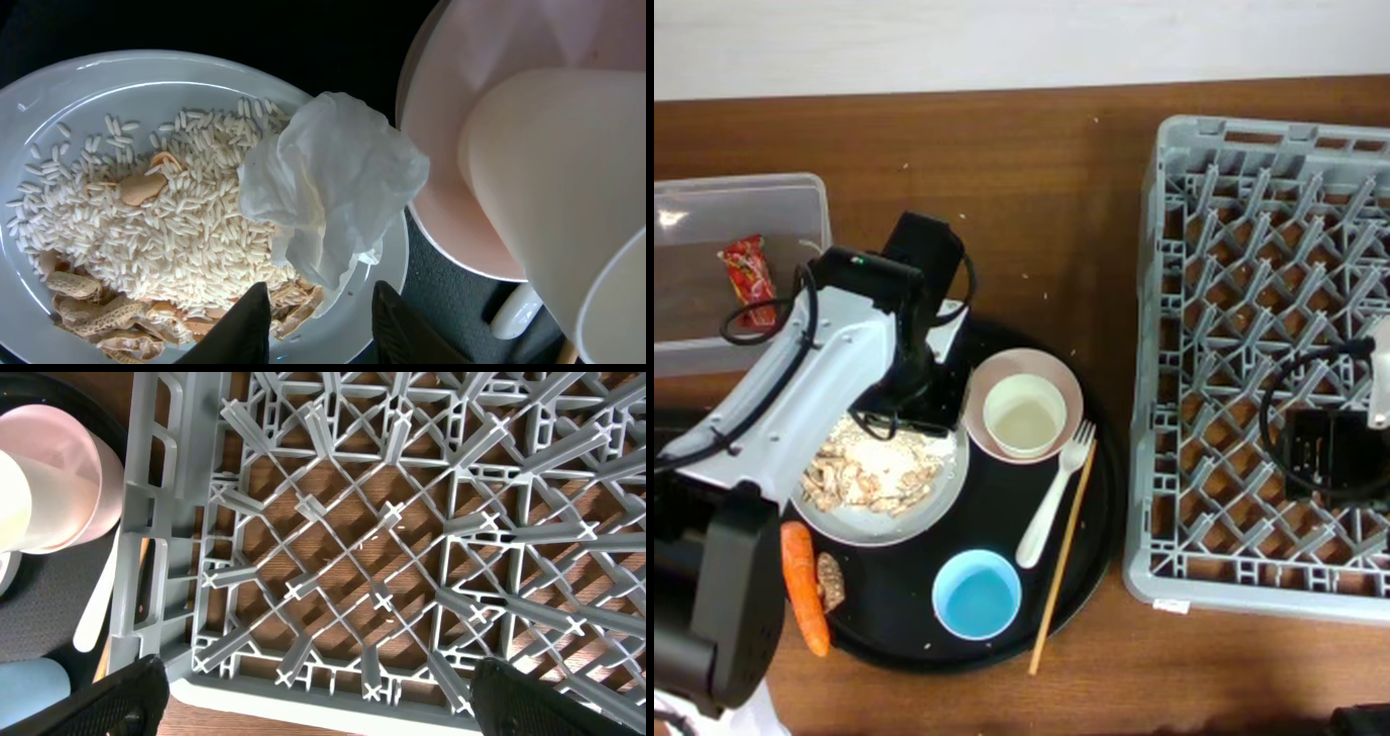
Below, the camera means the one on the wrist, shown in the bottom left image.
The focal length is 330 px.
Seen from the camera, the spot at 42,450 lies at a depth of 278 millimetres.
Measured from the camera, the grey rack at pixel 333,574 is 284 millimetres away.
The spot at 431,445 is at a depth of 268 millimetres.
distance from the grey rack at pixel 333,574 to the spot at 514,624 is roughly 147 millimetres
